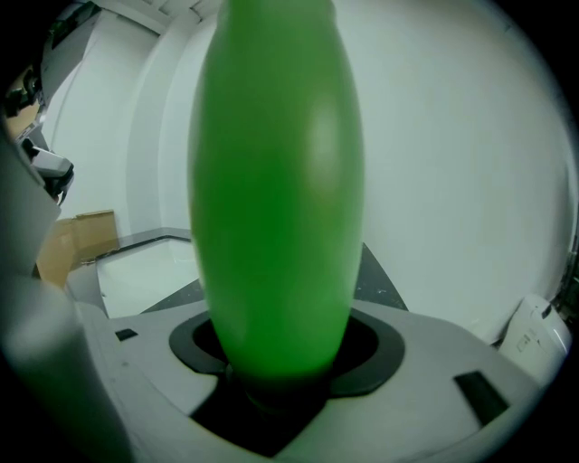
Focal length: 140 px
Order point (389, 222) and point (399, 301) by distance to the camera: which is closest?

point (399, 301)

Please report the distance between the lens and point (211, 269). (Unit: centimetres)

5.0

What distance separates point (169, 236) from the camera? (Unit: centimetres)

46.0

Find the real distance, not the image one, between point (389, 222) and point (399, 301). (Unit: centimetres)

26.5

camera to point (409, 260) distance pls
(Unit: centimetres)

32.4

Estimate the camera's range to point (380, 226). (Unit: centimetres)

33.8

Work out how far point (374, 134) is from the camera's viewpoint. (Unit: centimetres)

29.1

